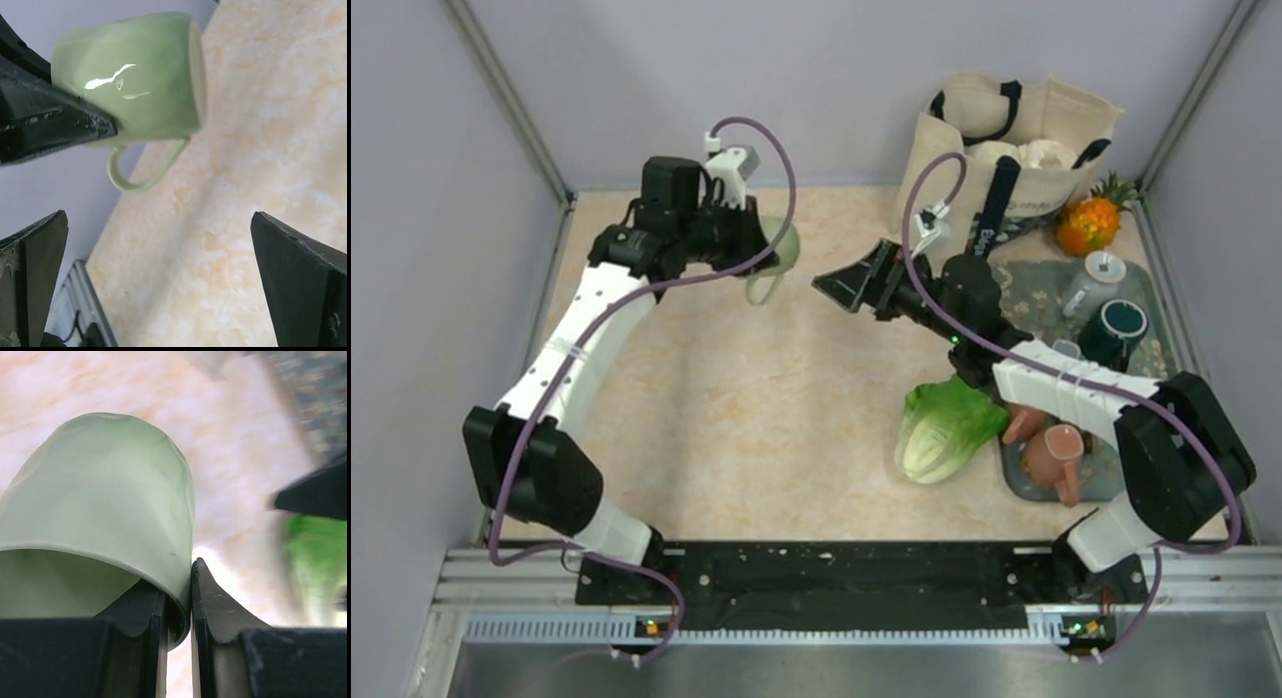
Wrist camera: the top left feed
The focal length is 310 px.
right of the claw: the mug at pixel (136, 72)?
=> Nope.
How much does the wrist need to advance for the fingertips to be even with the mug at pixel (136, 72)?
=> Estimated 2.8 in.
